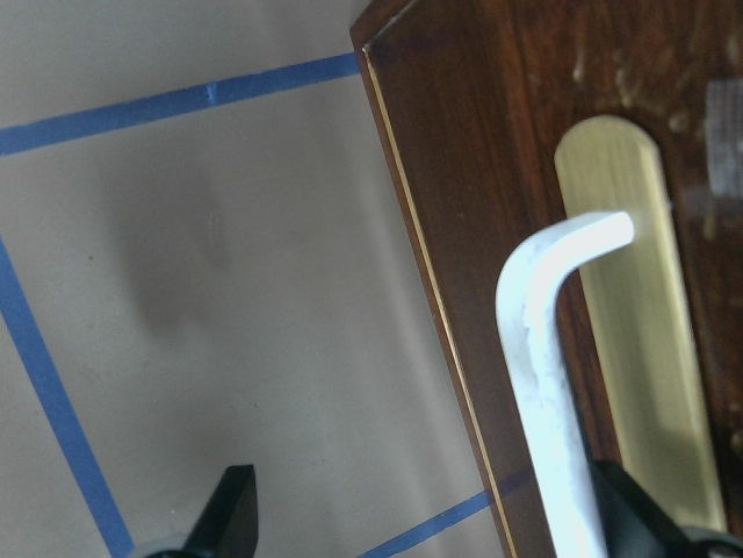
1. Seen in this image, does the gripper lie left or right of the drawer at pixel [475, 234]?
left
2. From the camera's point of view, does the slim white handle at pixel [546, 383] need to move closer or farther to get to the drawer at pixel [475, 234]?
farther
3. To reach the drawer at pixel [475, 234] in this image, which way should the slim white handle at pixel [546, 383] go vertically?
up
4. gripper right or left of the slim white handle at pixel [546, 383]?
left
